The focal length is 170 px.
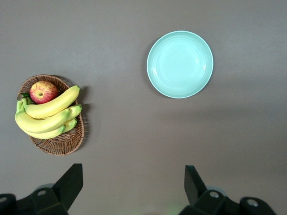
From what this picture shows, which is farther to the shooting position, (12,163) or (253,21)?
(12,163)

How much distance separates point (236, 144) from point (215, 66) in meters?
0.275

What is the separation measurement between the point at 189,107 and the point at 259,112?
0.230 m

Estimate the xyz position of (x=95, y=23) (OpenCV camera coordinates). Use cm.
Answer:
(-15.2, -26.7, 53.2)

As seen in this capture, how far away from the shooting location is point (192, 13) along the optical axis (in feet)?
1.680

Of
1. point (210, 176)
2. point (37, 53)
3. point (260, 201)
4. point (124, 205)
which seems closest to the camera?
point (260, 201)

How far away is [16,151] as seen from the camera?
64.5 centimetres

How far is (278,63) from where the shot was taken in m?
0.528

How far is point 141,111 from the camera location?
586 mm

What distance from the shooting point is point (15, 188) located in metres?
0.681

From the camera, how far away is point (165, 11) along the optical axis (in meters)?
0.515

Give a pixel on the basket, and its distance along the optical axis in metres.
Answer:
(67, 142), 0.611 metres

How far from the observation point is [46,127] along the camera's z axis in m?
0.501

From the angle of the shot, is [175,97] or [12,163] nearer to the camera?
[175,97]

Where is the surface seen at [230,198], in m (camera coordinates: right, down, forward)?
(0.318, 0.330, 0.637)

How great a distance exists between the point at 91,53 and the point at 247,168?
0.661 metres

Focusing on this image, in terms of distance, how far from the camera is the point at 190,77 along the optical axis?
54.4 cm

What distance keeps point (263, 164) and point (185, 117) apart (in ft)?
1.073
